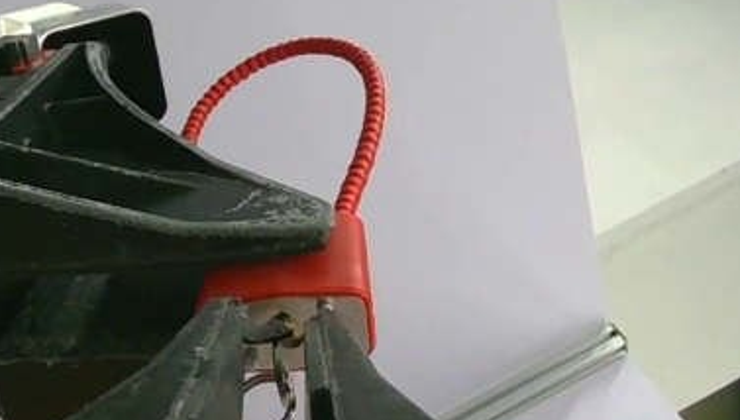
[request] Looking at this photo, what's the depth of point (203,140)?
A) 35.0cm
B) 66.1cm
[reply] B) 66.1cm
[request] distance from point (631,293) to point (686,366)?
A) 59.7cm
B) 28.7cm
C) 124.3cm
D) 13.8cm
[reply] B) 28.7cm
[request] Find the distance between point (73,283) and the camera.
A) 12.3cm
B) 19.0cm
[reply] B) 19.0cm
